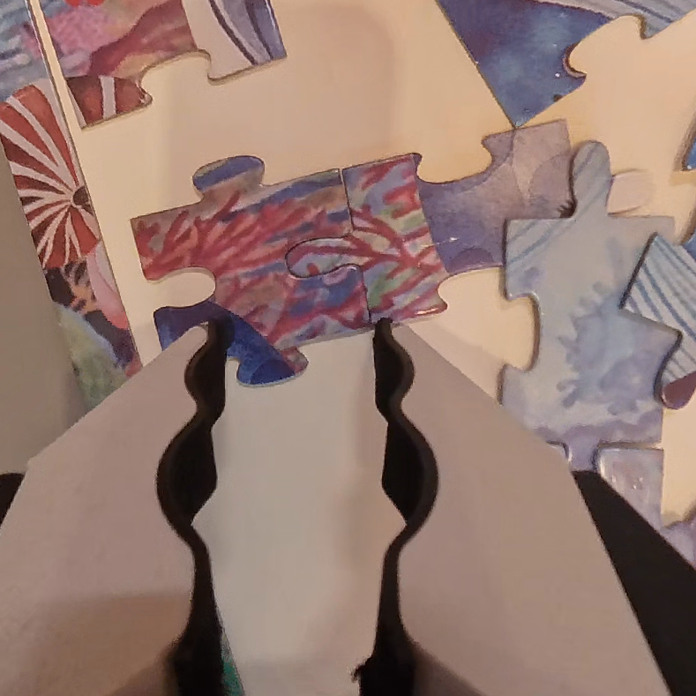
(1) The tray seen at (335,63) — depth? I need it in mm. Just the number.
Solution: 153
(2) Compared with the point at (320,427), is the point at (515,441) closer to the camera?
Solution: Yes.
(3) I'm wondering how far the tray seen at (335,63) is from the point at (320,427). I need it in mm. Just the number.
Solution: 77
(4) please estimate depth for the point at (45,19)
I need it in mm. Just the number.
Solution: 152
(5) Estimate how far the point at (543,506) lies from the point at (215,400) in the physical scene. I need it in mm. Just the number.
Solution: 58
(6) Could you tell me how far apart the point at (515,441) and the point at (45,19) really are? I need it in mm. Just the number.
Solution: 131
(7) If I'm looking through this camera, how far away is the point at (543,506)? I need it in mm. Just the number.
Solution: 88
